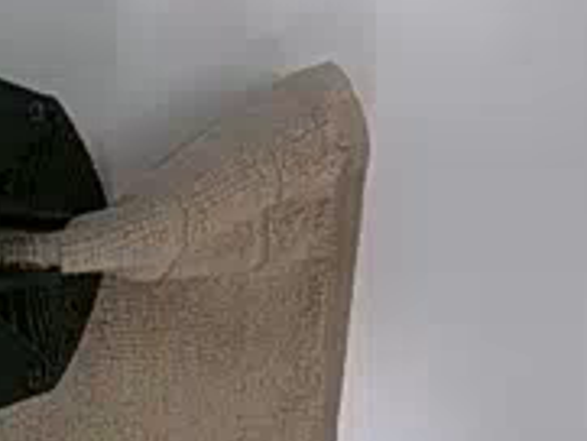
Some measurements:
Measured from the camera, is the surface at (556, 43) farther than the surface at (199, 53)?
yes

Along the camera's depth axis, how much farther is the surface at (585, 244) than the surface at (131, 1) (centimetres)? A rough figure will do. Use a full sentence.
The distance from the camera to the surface at (585, 244) exceeds that to the surface at (131, 1) by 12 cm.

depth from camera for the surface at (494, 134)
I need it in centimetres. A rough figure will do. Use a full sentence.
The camera is separated from the surface at (494, 134) by 27 cm.

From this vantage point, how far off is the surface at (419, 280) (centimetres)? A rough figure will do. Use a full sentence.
The surface at (419, 280) has a depth from the camera of 27 cm.

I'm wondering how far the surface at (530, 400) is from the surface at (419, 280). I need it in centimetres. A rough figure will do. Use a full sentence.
The distance separating the surface at (419, 280) and the surface at (530, 400) is roughly 10 cm.

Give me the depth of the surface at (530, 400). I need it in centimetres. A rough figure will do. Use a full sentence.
The range from the camera to the surface at (530, 400) is 32 cm.

